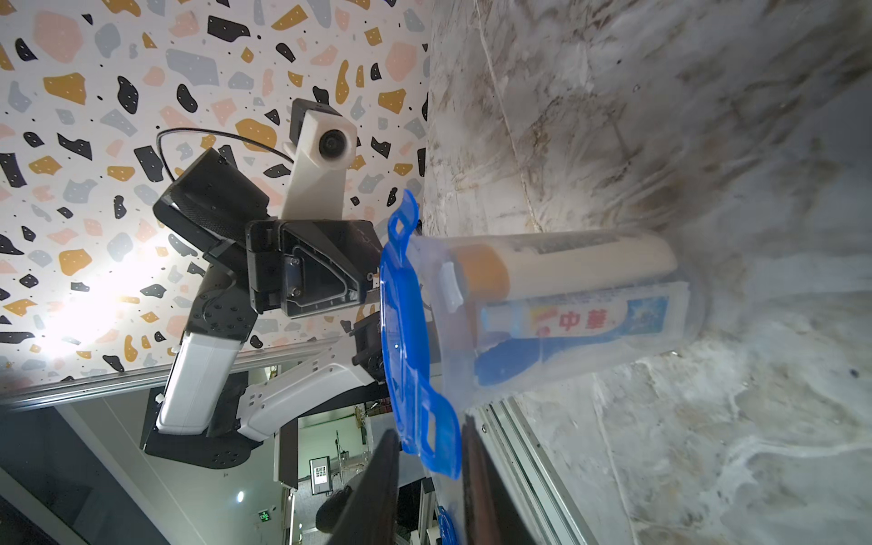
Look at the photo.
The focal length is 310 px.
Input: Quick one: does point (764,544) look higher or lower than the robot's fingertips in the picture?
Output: Lower.
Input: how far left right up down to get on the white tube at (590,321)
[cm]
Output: Right 7.5 cm, up 0.3 cm.
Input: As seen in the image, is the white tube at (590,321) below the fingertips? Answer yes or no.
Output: No.
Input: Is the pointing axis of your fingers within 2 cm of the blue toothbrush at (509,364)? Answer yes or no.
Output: No.
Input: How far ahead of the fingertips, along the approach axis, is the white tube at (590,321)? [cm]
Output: ~5.7 cm.
